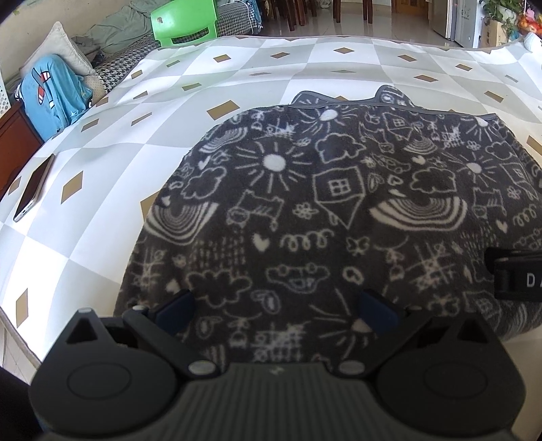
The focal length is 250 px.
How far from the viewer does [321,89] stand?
0.331 m

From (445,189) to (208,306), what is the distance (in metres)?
0.187

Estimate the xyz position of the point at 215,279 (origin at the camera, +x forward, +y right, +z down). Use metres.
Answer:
(0.147, -0.036, 0.028)

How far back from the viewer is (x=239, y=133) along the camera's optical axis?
0.684ft

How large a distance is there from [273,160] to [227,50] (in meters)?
0.676

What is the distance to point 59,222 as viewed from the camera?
23.8cm

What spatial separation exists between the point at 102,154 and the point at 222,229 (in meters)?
0.301

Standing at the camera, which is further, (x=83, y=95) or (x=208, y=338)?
(x=83, y=95)

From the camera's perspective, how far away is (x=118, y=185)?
0.265 metres

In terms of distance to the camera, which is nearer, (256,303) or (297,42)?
(256,303)

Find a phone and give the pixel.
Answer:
(34, 189)

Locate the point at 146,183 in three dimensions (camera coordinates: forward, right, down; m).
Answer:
(0.264, -0.151, -0.058)

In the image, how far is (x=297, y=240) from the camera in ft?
0.526

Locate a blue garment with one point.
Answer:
(54, 91)

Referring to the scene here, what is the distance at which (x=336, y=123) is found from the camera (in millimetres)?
200

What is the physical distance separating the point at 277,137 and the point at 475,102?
36.6cm

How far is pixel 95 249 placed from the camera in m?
0.216

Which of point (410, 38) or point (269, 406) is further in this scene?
point (410, 38)

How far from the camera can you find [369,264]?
0.147m

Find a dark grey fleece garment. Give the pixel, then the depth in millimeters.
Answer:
(322, 203), 175 millimeters

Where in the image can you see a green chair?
[184,20]
